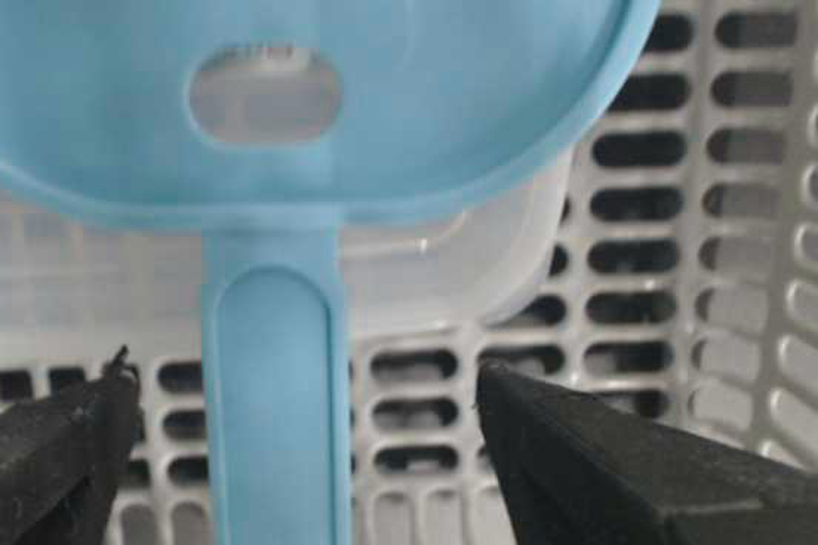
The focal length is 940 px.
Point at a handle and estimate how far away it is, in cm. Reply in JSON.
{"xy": [273, 292], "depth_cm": 16.1}
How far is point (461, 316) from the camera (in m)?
0.171
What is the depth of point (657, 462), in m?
0.103
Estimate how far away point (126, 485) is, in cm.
26.3
